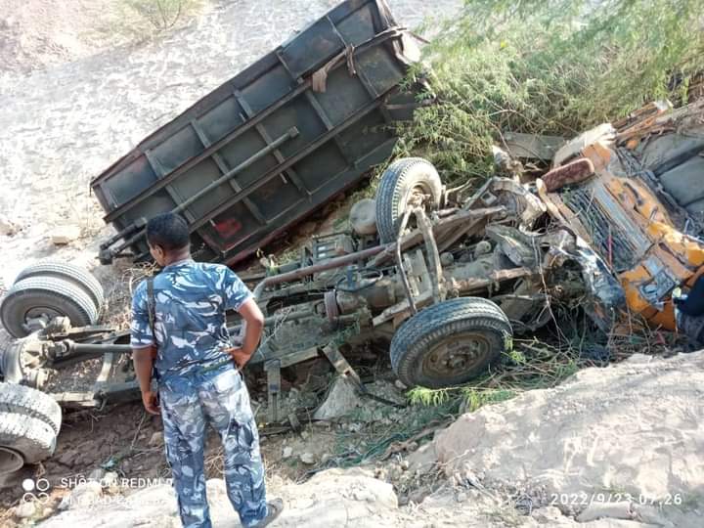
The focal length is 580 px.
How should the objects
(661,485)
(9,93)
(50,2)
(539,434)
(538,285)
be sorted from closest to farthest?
(661,485), (539,434), (538,285), (9,93), (50,2)

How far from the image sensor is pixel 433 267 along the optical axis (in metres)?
4.71

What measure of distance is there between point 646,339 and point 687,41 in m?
2.48

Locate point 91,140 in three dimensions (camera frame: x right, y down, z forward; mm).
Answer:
(-4506, -2139, 10008)

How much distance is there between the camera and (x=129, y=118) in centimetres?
1023

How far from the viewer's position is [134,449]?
16.7 ft

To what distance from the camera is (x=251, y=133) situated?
651cm

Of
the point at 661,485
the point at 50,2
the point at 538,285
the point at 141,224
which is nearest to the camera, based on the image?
the point at 661,485

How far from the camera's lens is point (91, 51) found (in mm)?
12117

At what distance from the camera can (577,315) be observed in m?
5.03

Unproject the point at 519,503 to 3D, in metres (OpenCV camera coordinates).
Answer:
(0.85, 1.21, 2.92)

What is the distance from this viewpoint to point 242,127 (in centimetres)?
637

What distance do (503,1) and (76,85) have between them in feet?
30.1

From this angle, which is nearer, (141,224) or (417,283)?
(417,283)

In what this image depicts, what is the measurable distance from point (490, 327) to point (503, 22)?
282 centimetres

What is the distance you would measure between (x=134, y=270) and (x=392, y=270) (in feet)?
11.5

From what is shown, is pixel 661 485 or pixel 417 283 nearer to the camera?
pixel 661 485

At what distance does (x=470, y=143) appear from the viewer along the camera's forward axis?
6.89 metres

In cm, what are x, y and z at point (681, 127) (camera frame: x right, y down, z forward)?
(271, -112, 477)

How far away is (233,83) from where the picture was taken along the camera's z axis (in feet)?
21.3

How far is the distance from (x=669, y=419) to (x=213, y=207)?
5.03 m

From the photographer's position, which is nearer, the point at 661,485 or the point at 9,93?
the point at 661,485

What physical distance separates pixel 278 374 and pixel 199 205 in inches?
101
